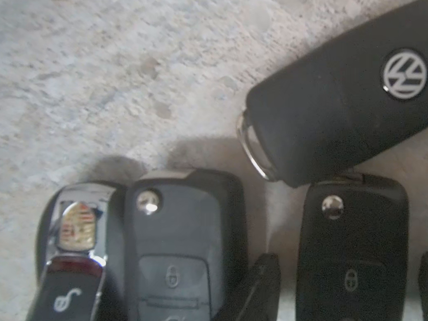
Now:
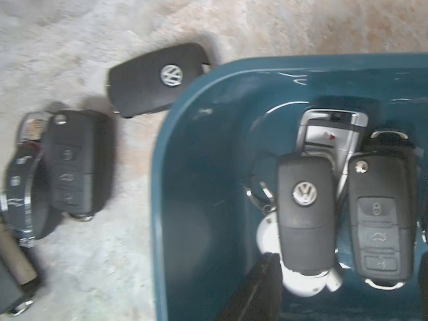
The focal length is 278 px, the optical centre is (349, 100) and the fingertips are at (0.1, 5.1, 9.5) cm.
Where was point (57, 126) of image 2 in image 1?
[142, 216]
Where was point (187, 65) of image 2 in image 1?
out of view
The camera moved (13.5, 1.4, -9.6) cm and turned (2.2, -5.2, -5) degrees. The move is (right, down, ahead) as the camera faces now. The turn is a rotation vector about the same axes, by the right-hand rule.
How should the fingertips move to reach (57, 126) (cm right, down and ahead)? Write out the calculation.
Match in image 1: (142, 216)
Lens distortion: small
Corrected for the turn = (142, 216) rotated by (-2.2, 5.2, 5) degrees = (167, 204)
Parallax in x = 167 - 57 = 110 px
Pixels from centre = 167 - 349 = -182 px
Depth = (focal length * move right - pixels from centre * move ahead) / parallax = (278 * 13.5 - (-182) * (-9.6)) / 110 = (3753 - 1747.2) / 110 = 2005.8 / 110 = 18.2 cm
Right of the camera ≈ -19.2 cm
Down from the camera ≈ 1.5 cm
Offset = (right, down, depth) - fingertips = (-19.2, 1.5, 18.2) - (0.1, 5.1, 9.5) = (-19.3, -3.6, 8.7) cm
Between the fingers? no
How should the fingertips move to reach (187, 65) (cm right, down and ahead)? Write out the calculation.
Match in image 1: out of view, so can't triangulate
Depth ≈ 16.9 cm
Right of the camera = (x - centre x) * depth / focal length = (187 - 349) * 16.9 / 278 = -9.8 cm
Down from the camera = (y - centre y) * depth / focal length = (65 - 100) * 16.9 / 278 = -2.1 cm
Offset = (right, down, depth) - fingertips = (-9.8, -2.1, 16.9) - (0.1, 5.1, 9.5) = (-9.9, -7.2, 7.4) cm
Between the fingers? no
